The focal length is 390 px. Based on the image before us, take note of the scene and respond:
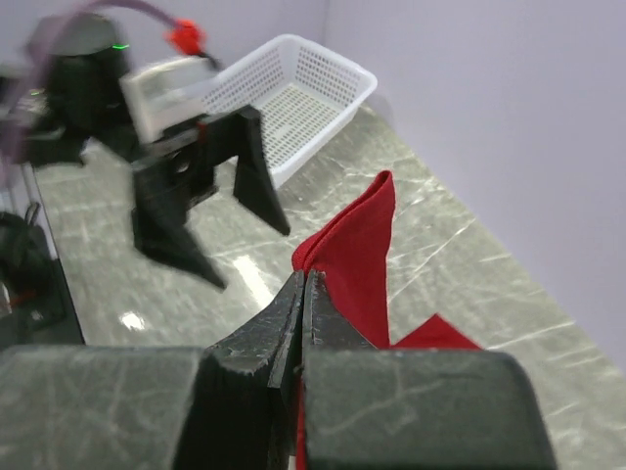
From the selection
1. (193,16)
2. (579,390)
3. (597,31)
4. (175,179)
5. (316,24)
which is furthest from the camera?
(316,24)

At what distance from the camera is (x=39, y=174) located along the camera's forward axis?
0.76 meters

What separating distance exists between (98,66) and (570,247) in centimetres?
65.8

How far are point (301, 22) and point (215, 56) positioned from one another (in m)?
0.22

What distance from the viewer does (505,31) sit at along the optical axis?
1.784 ft

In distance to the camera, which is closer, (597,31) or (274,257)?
(597,31)

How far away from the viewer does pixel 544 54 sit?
1.674ft

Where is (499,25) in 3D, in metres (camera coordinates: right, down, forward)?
(0.257, -0.298, 0.547)

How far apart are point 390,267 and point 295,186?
247 mm

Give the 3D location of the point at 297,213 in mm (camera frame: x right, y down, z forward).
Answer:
(-44, -36, 735)

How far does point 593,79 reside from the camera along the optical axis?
471 mm

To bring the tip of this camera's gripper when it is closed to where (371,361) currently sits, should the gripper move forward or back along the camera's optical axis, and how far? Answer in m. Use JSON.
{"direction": "back", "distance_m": 0.116}

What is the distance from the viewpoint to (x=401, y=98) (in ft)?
2.62

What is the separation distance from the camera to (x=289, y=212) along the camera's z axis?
2.416ft

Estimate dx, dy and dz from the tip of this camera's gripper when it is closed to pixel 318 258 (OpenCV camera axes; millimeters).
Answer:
(4, -8, 4)

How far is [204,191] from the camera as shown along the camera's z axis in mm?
377

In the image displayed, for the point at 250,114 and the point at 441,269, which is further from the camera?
the point at 441,269

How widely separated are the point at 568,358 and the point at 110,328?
738 millimetres

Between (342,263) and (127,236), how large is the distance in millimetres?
638

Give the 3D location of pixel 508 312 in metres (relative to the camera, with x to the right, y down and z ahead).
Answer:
(0.319, 0.136, 0.650)

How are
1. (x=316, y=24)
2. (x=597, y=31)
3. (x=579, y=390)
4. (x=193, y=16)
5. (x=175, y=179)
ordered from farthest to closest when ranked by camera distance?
(x=316, y=24), (x=193, y=16), (x=579, y=390), (x=597, y=31), (x=175, y=179)

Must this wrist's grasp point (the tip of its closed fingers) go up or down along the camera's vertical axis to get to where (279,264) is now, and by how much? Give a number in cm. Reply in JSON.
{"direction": "down", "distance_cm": 3.8}

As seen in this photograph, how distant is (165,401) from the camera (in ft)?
0.10

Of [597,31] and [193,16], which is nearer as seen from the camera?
[597,31]

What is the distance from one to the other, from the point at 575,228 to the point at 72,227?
2.791ft

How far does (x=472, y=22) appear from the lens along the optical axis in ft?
1.91

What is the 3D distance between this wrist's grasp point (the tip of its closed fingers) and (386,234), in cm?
5.5
